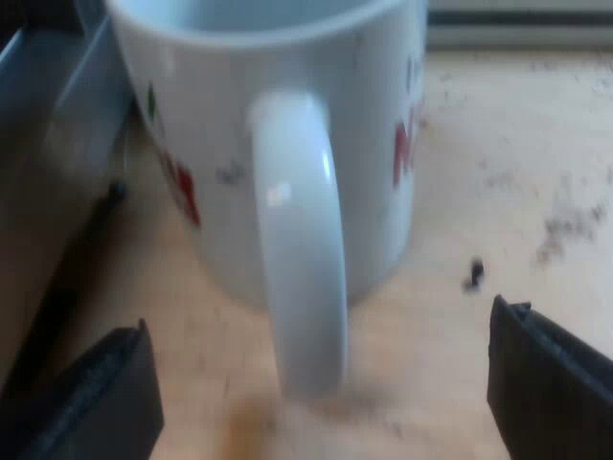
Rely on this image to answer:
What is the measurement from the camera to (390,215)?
17.7 centimetres

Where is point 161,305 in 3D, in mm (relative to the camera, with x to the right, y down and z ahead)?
(-51, 21, 194)

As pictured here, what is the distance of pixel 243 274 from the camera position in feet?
0.586

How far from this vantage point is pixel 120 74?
23.1 cm

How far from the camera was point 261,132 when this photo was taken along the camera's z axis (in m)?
0.125

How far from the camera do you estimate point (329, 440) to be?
161mm

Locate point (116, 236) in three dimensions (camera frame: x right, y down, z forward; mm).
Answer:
(-73, -2, 216)

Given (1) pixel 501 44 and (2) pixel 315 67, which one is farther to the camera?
(1) pixel 501 44

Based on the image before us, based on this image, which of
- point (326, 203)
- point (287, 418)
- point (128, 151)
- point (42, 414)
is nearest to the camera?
point (42, 414)

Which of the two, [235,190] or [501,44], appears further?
[501,44]

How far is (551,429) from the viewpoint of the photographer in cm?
8.8

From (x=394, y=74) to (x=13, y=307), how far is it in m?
0.122

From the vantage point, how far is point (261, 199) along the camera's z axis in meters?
0.115

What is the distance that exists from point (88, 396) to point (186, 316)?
0.324ft

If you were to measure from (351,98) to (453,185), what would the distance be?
0.318 feet

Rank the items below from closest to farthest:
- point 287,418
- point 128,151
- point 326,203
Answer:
point 326,203, point 287,418, point 128,151

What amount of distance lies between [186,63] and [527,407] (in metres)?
0.093

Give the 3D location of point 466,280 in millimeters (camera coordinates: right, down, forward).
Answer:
(50, 13, 194)

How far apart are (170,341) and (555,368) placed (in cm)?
12.8

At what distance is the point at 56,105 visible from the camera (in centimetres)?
19.0

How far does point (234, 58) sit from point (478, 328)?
0.111 m

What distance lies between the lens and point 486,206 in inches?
8.45

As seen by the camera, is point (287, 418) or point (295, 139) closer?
point (295, 139)
